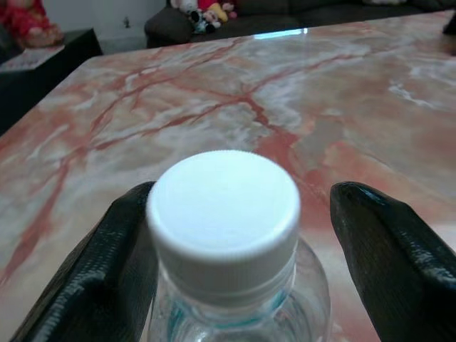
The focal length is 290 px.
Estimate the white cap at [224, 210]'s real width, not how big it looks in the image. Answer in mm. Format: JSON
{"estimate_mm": 33}
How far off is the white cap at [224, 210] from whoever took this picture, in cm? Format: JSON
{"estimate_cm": 6.1}
